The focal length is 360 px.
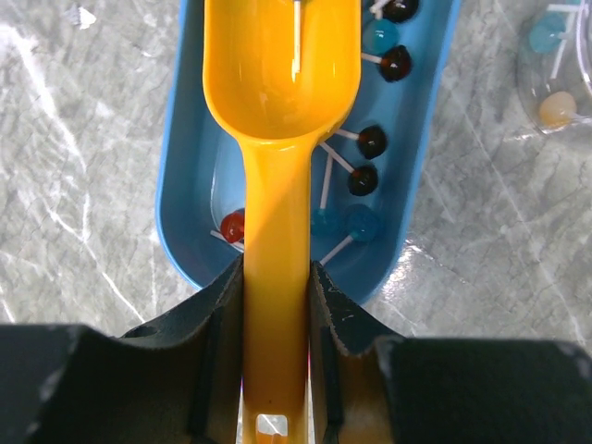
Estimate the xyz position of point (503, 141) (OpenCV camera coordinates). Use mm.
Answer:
(100, -40, 172)

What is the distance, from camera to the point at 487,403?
3.1 centimetres

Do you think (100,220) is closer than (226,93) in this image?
No

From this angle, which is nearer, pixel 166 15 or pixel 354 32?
pixel 354 32

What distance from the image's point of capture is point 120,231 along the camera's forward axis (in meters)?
0.209

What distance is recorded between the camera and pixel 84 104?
0.198m

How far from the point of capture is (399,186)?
15.9cm

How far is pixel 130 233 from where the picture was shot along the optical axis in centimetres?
20.8

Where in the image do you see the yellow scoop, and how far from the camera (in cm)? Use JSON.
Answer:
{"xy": [277, 82], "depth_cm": 15.1}

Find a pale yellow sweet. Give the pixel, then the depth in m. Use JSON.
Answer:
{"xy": [558, 107], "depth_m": 0.166}

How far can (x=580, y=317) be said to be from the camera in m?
0.182

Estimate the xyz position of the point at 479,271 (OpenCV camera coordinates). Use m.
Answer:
(0.095, 0.024, 0.185)

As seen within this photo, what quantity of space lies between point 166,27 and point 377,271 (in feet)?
0.529

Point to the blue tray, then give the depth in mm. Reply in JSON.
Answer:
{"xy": [190, 139], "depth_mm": 162}

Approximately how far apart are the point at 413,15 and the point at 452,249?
111 millimetres

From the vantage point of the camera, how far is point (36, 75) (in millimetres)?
199

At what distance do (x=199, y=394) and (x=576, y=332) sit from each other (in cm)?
20.3

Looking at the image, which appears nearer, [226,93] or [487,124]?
[226,93]

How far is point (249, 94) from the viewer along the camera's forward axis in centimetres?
14.7

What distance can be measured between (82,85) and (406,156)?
176 mm
